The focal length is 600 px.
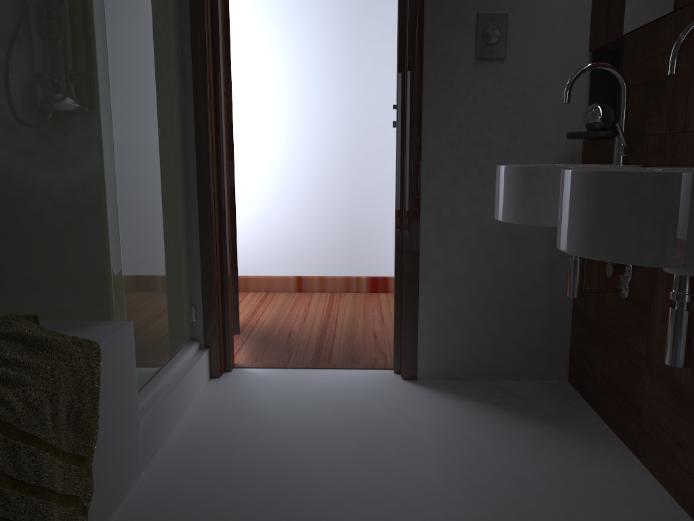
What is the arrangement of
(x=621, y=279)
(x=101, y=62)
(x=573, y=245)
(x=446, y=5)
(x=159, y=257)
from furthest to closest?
(x=446, y=5) → (x=159, y=257) → (x=621, y=279) → (x=101, y=62) → (x=573, y=245)

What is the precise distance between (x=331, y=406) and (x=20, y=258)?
113 centimetres

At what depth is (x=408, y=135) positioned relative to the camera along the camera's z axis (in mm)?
2278

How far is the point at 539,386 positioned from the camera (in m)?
2.37

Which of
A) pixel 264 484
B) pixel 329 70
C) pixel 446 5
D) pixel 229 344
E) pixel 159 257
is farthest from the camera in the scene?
pixel 329 70

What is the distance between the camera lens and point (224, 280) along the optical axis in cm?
247

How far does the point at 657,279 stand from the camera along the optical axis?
168 cm

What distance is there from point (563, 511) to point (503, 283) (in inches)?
39.3

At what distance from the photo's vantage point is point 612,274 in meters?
1.85

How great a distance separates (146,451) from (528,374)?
1482 millimetres

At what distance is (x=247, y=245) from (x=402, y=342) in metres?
1.83

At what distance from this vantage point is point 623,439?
1.90m

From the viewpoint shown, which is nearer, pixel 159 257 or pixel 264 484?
pixel 264 484

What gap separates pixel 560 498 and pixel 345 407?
32.4 inches

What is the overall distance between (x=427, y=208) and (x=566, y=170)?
3.71 ft

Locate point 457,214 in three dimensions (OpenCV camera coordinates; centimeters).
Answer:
(43, -18, 232)

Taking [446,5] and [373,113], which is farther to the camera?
[373,113]

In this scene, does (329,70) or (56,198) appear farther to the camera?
(329,70)

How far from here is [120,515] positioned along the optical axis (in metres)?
1.52

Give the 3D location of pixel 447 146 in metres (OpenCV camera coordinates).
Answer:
(0.38, -0.43, 2.28)

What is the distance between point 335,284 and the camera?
3.98 metres

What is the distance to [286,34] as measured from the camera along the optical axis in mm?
3746

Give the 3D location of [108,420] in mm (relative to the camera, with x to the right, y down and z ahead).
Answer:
(-590, 394, 1485)
